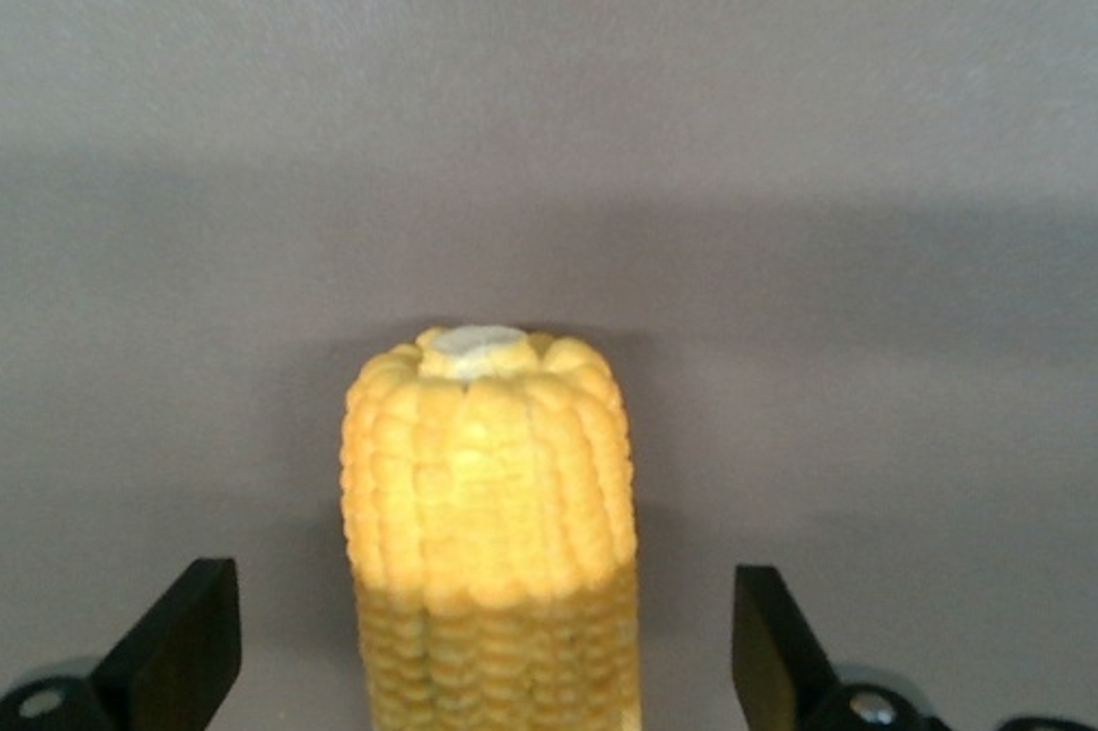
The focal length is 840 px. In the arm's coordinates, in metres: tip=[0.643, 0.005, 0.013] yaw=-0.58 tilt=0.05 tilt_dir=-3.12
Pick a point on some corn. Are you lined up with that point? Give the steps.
Corn: pixel (488, 512)
Where the gripper would land: (493, 584)
Gap right in the image ≈ 0.003 m
Gap up in the image ≈ 0.028 m
Image right, in the arm's axes = (cos(yaw), sin(yaw)) = (cos(-0.58), sin(-0.58)) = (0.836, -0.548)
Image up, in the arm's axes = (-sin(yaw), cos(yaw)) = (0.548, 0.836)
Move = gap right × image right + gap up × image up = 0.003 × (0.836, -0.548) + 0.028 × (0.548, 0.836) = (0.018, 0.022) m
New position = tip + move = (0.643, 0.005) + (0.018, 0.022) = (0.661, 0.027) m
Distance to move = √(0.018² + 0.022²) = 0.028 m
Lined up (within 0.02 m)? 0.028 ≥ 0.02, so no
